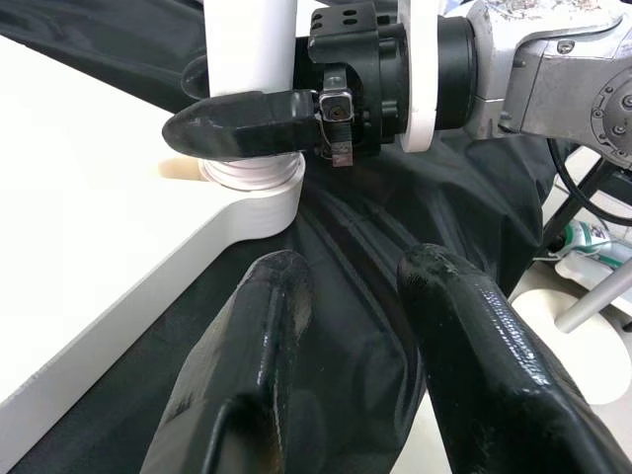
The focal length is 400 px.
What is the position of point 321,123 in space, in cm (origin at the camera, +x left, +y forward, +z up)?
(0.0, 15.2, 4.2)

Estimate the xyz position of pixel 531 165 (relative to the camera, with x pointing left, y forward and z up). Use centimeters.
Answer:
(-16.2, 30.6, 5.4)

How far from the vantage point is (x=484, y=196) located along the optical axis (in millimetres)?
271

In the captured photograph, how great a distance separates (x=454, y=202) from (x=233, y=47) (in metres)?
0.175

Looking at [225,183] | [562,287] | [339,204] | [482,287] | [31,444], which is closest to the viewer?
[482,287]

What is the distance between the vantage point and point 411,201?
0.260 m

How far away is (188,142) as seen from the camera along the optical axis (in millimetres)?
156

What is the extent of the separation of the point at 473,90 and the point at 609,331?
0.997m

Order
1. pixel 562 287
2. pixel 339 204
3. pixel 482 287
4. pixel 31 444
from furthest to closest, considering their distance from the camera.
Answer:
pixel 562 287 → pixel 339 204 → pixel 31 444 → pixel 482 287

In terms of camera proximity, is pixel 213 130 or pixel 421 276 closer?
pixel 421 276

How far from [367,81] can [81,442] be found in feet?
0.541

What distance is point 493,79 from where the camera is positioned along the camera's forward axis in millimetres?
146

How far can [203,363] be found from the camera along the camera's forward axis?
0.061m

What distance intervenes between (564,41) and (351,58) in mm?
75

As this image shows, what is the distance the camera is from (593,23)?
0.140 meters

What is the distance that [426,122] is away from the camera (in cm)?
15.4

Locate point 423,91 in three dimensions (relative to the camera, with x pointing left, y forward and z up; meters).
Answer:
(-0.038, 0.147, 0.053)

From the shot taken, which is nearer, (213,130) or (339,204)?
(213,130)

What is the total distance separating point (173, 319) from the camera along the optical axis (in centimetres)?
17.8

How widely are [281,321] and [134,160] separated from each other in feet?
0.514

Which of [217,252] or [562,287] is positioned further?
[562,287]

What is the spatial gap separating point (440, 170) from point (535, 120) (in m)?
0.118

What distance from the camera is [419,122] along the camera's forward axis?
0.153 metres
